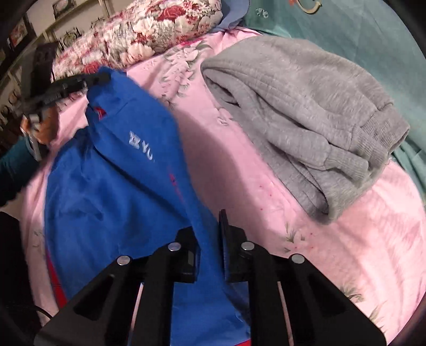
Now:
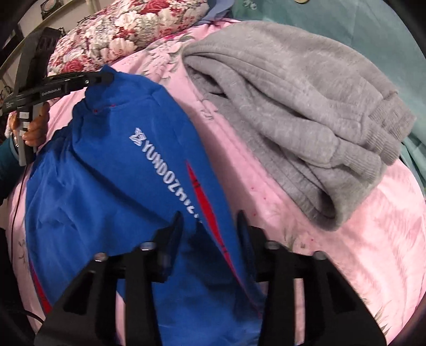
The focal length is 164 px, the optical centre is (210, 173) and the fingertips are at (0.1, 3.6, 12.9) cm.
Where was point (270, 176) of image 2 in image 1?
[276, 176]
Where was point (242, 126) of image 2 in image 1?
[253, 133]
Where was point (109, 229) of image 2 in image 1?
[134, 218]
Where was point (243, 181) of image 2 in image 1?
[253, 180]
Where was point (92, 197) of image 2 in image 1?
[119, 189]
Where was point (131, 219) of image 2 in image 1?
[155, 210]
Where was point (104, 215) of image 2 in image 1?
[131, 206]
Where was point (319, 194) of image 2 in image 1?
[316, 193]
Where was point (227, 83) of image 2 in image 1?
[240, 97]
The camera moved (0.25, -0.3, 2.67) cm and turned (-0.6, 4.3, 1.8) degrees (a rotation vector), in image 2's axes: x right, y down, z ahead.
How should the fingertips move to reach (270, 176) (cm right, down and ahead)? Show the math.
In image 1: (276, 176)
Lens distortion: small
Without the rotation = (276, 176) rotated by (0.6, -4.3, -1.8) degrees = (262, 172)
Disparity in x = 262 − 270 = -8 px, too small to triangulate
Depth ≈ 14.2 cm
Right of the camera ≈ 5.4 cm
Down from the camera ≈ 0.2 cm
From the fingertips = (right, down, depth) − fingertips = (5.4, 0.2, 14.2) − (0.1, 3.6, 12.9) = (5.3, -3.4, 1.3) cm
Between the fingers? no
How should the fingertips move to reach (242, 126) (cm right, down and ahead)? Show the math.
In image 1: (253, 133)
Lens distortion: small
Without the rotation = (253, 133) rotated by (0.6, -4.3, -1.8) degrees = (239, 131)
Disparity in y = 131 − 126 = 5 px, too small to triangulate
Depth ≈ 15.6 cm
Right of the camera ≈ 3.2 cm
Down from the camera ≈ -4.7 cm
From the fingertips = (right, down, depth) − fingertips = (3.2, -4.7, 15.6) − (0.1, 3.6, 12.9) = (3.1, -8.3, 2.7) cm
Between the fingers? no
